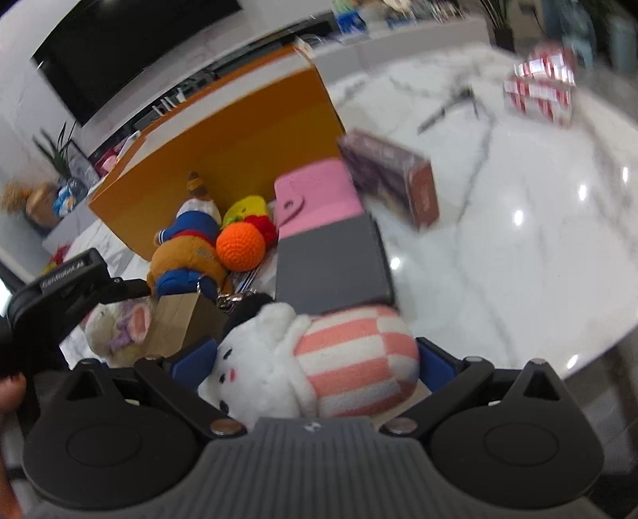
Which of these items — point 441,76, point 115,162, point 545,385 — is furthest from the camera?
point 115,162

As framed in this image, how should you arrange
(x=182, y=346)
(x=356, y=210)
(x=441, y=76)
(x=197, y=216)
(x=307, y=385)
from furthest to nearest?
(x=441, y=76) > (x=197, y=216) > (x=356, y=210) > (x=182, y=346) > (x=307, y=385)

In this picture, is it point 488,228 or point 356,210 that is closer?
point 488,228

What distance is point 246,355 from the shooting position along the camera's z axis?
0.106m

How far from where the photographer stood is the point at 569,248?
0.157m

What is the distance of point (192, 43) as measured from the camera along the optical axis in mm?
1202

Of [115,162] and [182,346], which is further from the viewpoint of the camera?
[115,162]

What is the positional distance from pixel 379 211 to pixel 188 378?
0.204 meters

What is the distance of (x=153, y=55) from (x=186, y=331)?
5.623 feet

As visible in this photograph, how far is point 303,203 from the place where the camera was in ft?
0.859

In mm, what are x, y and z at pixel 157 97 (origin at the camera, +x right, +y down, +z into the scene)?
(-939, -1035, 1401)

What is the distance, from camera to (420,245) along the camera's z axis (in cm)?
21.4

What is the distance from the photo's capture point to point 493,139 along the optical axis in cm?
25.1

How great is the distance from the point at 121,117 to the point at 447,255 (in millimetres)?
2042

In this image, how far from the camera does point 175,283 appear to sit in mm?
203

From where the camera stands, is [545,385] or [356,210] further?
[356,210]

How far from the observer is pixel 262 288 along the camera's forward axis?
25.0cm

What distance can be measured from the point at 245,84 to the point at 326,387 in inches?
17.91

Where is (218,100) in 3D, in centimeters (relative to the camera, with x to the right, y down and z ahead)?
(-15.1, -26.9, 40.4)

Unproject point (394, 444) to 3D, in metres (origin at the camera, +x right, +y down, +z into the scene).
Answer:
(0.016, 0.034, 0.049)

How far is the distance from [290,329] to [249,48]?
178.3 centimetres

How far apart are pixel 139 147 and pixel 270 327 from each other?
0.455 metres

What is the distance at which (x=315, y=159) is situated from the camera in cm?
29.1
